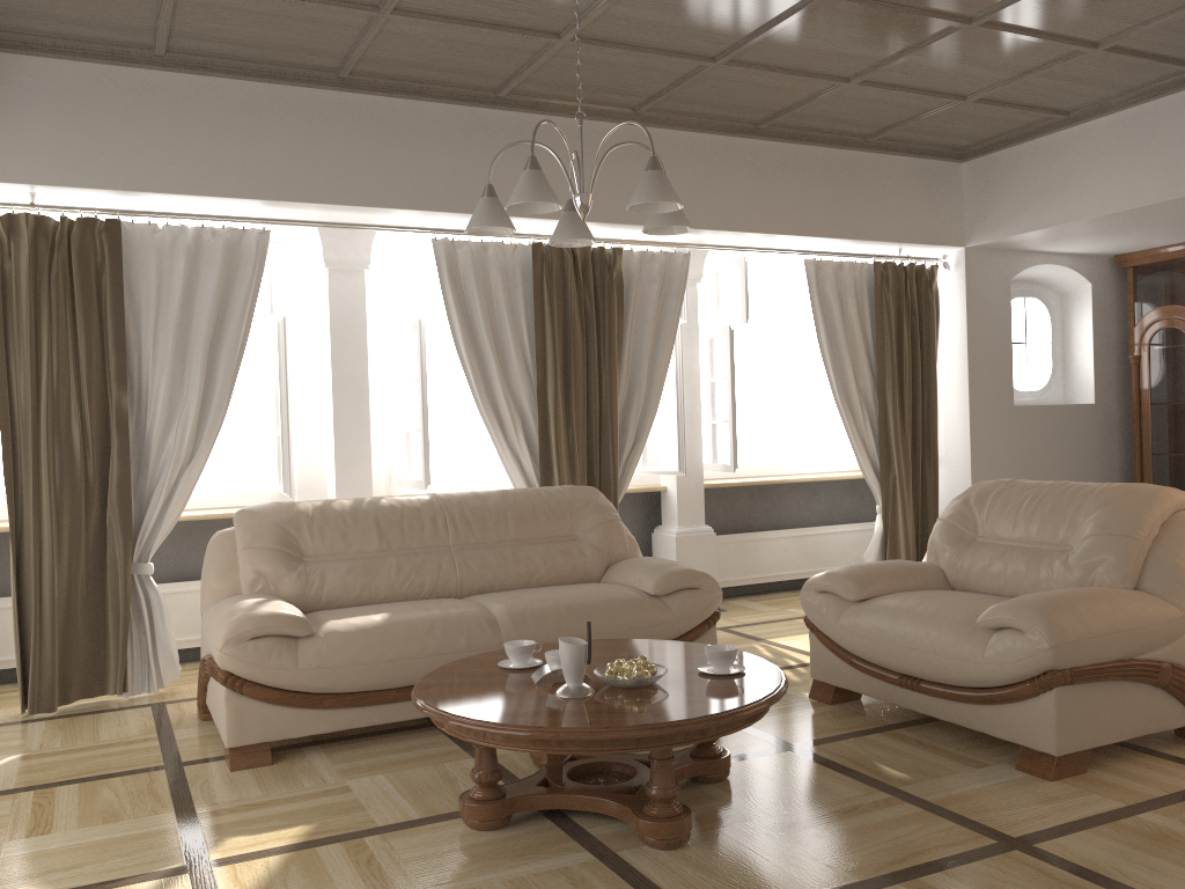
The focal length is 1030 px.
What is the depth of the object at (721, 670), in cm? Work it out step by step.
Edge pixels: (698, 672), (744, 668)
Physical span ≈ 14.4 cm
Span in the image = √((744 − 698)² + (672 − 668)²) = 46 px
Distance = focal length × physical span ÷ span in the image = 1030 × 14.4 ÷ 46 = 322.4 cm
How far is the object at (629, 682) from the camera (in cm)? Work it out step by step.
Edge pixels: (593, 674), (667, 671)
Physical span ≈ 22.5 cm
Span in the image = √((667 − 593)² + (674 − 671)²) = 74 px
Distance = focal length × physical span ÷ span in the image = 1030 × 22.5 ÷ 74 = 313.2 cm
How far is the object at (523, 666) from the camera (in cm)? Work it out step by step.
Edge pixels: (497, 665), (544, 662)
Physical span ≈ 15.7 cm
Span in the image = √((544 − 497)² + (665 − 662)²) = 47 px
Distance = focal length × physical span ÷ span in the image = 1030 × 15.7 ÷ 47 = 344.1 cm
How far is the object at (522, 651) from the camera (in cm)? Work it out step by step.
Edge pixels: (504, 647), (541, 647)
Physical span ≈ 12.3 cm
Span in the image = 541 − 504 = 37 px
Distance = focal length × physical span ÷ span in the image = 1030 × 12.3 ÷ 37 = 342.4 cm
